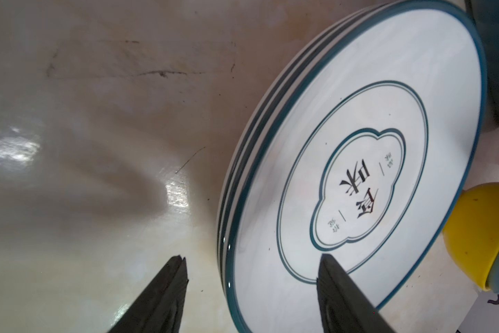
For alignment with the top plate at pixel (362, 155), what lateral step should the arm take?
7.0 cm right
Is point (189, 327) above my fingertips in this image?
No
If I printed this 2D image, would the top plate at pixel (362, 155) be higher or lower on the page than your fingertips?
Higher
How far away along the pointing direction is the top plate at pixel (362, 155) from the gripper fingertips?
Approximately 5.7 cm
